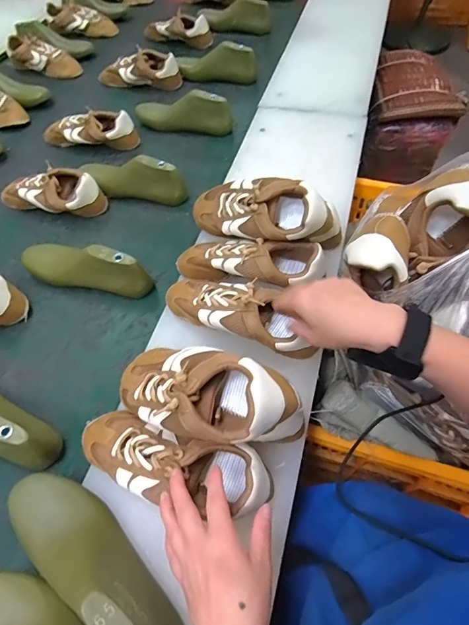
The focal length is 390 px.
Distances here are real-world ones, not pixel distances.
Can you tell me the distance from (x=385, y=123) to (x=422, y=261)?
3.016 feet

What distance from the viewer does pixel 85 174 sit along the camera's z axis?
2.422 feet

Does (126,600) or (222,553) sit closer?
(222,553)

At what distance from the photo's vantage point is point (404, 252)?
45.7cm

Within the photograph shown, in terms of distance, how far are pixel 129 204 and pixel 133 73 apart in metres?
0.467

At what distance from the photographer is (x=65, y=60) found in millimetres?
1098

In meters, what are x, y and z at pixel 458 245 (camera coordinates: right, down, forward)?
(0.262, -0.078, 0.451)

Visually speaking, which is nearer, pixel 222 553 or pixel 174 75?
pixel 222 553

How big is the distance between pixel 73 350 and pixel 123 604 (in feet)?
1.234

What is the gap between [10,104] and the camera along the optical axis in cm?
97.1

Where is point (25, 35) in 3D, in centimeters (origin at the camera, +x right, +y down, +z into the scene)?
(-60.2, -79.8, 111.2)

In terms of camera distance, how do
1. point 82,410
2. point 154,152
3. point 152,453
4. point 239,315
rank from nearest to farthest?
point 152,453 → point 239,315 → point 82,410 → point 154,152

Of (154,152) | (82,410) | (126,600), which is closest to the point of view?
(126,600)

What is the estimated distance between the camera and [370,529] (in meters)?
0.436

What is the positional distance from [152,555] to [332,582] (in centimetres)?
18.8

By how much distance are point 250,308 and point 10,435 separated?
1.072 feet

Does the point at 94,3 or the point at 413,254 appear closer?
the point at 413,254

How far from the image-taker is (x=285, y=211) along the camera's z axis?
1.949 ft

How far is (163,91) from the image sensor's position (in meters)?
1.039

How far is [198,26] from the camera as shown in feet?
3.650

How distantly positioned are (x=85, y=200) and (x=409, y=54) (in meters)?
1.222

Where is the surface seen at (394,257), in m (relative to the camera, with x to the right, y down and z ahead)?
(0.175, -0.060, 0.423)

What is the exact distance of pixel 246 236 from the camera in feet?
1.885
